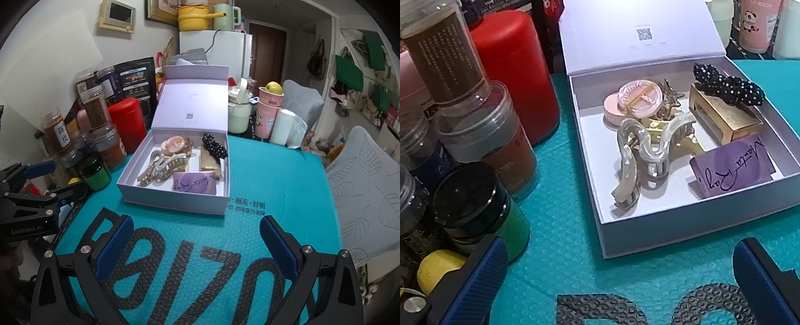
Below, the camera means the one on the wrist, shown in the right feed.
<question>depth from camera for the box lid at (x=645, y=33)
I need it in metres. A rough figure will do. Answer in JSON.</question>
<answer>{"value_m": 0.40}</answer>
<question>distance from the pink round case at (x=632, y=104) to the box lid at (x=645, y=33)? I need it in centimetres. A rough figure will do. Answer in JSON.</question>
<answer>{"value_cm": 11}</answer>
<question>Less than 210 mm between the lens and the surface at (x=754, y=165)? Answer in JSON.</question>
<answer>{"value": false}</answer>
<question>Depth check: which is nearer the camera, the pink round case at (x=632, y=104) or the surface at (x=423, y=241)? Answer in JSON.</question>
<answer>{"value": "surface at (x=423, y=241)"}</answer>
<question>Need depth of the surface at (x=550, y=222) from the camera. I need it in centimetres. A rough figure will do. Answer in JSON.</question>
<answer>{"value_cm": 31}</answer>
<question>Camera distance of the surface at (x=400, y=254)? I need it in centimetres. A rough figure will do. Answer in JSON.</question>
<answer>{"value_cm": 26}</answer>
